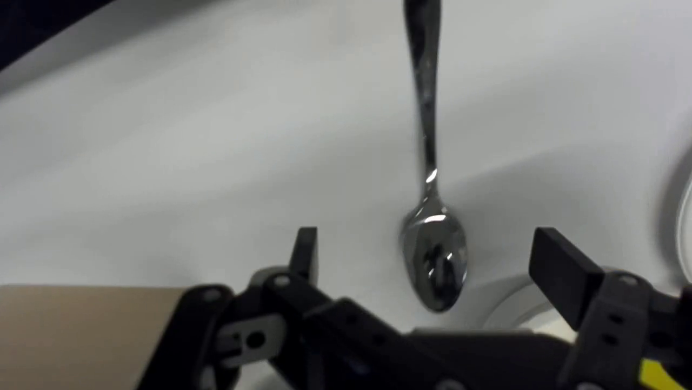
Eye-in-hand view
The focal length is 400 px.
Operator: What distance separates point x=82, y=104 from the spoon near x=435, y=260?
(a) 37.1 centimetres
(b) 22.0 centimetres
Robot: b
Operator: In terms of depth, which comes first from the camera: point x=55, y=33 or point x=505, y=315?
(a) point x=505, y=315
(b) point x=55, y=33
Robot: b
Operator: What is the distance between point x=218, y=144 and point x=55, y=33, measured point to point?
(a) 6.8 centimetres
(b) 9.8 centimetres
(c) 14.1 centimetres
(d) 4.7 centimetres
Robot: b
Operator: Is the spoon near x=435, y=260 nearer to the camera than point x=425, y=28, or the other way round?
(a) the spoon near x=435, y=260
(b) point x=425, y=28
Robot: b
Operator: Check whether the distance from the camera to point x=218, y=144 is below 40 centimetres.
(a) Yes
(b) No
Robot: a
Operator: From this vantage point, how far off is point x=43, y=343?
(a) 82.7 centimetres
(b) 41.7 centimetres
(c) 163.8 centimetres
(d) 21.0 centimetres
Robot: d
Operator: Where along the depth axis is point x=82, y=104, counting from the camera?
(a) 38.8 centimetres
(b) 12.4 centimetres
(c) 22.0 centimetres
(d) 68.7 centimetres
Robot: c
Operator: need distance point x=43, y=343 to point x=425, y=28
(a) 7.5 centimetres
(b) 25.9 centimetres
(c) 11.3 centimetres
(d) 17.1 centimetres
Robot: b
